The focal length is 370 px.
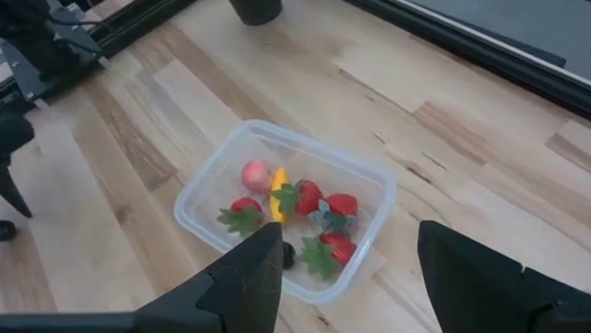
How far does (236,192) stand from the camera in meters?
0.375

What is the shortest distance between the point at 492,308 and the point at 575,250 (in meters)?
0.280

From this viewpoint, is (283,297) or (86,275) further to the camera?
(86,275)

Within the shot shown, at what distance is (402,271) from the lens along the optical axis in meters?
0.301

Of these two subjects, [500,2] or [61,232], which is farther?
[500,2]

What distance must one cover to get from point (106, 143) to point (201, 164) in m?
0.152

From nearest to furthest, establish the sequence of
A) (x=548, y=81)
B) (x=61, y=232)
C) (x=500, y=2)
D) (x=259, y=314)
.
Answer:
(x=259, y=314) < (x=548, y=81) < (x=61, y=232) < (x=500, y=2)

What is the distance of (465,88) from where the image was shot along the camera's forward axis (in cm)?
38.5

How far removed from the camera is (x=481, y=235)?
0.298m

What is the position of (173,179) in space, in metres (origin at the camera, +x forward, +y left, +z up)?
(0.421, 0.136, -0.014)

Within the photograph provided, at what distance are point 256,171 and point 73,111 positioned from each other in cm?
34.1

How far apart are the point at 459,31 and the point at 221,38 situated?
32.7 cm

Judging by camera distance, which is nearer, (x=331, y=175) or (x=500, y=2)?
(x=331, y=175)

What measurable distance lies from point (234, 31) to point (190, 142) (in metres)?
0.202

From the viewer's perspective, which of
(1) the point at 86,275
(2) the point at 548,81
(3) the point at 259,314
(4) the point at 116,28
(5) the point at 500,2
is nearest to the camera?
(3) the point at 259,314

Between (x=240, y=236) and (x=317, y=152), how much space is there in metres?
0.111

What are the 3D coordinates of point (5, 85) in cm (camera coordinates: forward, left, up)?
(59.0, 44.5, 12.4)

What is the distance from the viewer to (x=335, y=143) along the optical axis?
1.281 feet

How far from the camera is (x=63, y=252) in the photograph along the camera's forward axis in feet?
1.329

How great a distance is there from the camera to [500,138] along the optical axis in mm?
342

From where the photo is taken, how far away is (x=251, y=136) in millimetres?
368

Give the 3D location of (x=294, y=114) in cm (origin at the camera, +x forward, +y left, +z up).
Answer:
(42.8, 0.0, 6.0)

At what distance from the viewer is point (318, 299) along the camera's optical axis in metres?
0.256
